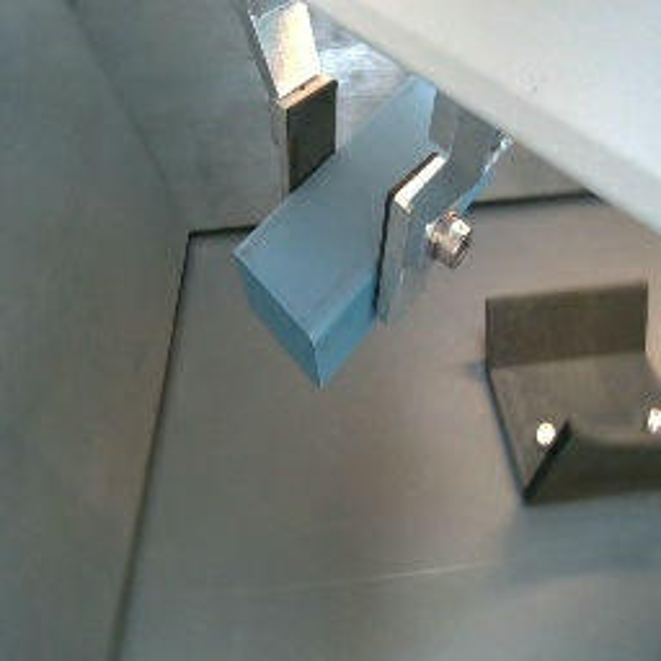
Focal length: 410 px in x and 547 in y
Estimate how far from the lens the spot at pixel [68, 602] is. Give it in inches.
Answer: The spot at pixel [68, 602] sits about 8.5 inches away.
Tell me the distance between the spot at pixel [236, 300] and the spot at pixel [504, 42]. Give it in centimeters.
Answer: Close to 31.6 centimeters.
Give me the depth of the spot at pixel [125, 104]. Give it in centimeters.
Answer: 39.0 centimeters or so.
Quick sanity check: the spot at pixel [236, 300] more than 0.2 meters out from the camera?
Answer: yes
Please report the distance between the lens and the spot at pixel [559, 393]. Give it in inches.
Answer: It's 11.4 inches away.
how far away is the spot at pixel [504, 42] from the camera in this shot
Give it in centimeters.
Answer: It's 6.3 centimeters away.
